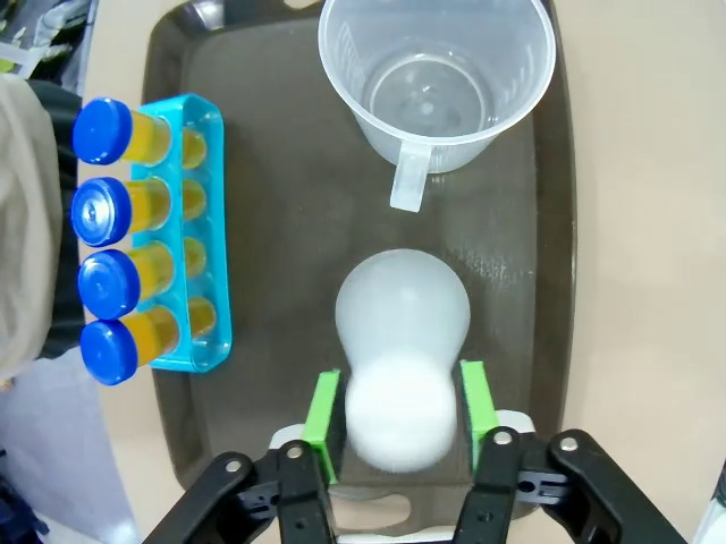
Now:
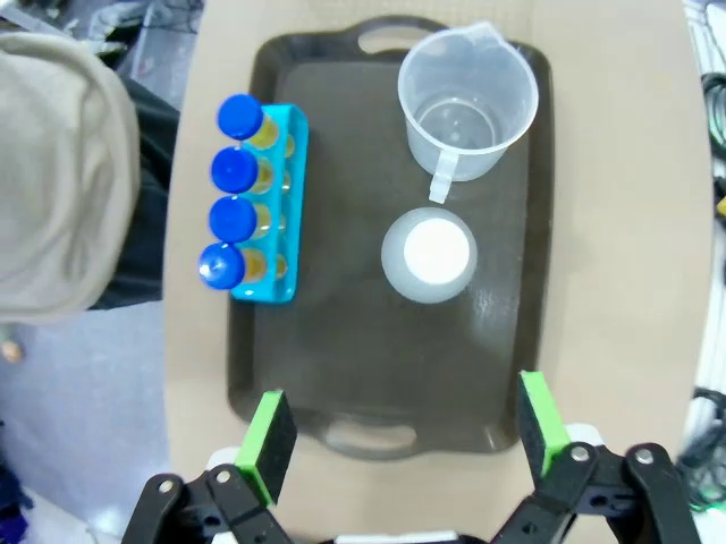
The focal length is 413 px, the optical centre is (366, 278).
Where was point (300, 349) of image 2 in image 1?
[251, 411]
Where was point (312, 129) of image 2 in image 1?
[230, 122]
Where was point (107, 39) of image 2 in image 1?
[52, 42]
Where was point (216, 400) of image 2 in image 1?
[167, 469]
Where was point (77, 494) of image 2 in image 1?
[86, 514]
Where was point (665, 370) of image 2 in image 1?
[708, 386]
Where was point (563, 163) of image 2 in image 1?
[580, 135]
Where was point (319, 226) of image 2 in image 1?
[252, 253]
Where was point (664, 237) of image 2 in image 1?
[708, 224]
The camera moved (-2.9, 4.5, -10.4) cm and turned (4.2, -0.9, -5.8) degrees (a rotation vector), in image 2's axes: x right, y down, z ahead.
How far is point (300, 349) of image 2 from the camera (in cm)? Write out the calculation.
Match in image 1: (251, 411)
Lens distortion: too large to triangulate
Depth ~ 39.3 cm
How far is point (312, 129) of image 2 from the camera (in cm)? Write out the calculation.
Match in image 1: (230, 122)
Lens distortion: too large to triangulate
Depth ~ 38.0 cm
